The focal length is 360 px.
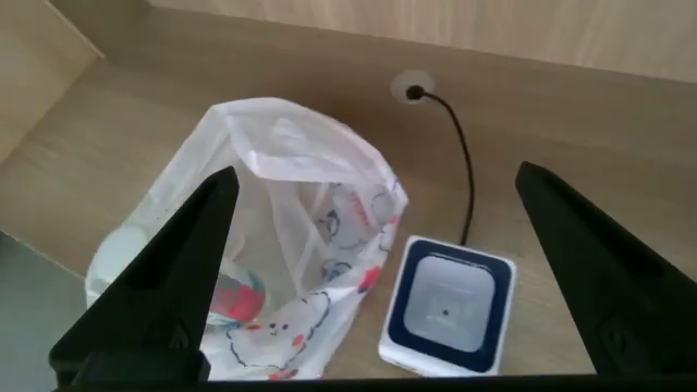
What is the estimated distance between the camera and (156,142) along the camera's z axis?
0.515 meters

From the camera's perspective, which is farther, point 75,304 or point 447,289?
point 75,304

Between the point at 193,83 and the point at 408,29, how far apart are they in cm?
33.8

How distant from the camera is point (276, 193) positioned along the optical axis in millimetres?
419

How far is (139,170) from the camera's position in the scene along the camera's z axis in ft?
1.631

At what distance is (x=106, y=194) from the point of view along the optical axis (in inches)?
19.24

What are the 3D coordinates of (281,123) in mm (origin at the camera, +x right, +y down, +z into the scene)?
(-61, -67, 335)

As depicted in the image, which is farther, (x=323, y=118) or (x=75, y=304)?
(x=75, y=304)

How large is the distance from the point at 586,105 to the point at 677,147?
0.095 m

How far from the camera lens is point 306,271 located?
375mm

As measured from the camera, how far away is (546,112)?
0.413 metres

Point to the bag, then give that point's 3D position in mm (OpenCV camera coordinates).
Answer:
(290,235), at (-63, 46, 397)

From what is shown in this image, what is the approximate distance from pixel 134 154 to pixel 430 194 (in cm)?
42.2

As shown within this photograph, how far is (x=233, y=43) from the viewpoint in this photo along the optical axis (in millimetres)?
585

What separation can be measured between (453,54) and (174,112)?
414 millimetres

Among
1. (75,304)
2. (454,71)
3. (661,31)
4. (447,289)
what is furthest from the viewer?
(75,304)

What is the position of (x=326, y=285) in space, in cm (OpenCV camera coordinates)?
(-1.9, 8.2, 31.9)

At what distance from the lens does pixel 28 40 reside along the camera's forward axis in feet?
1.804

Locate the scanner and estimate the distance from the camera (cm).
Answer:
(447, 310), 28.4 cm
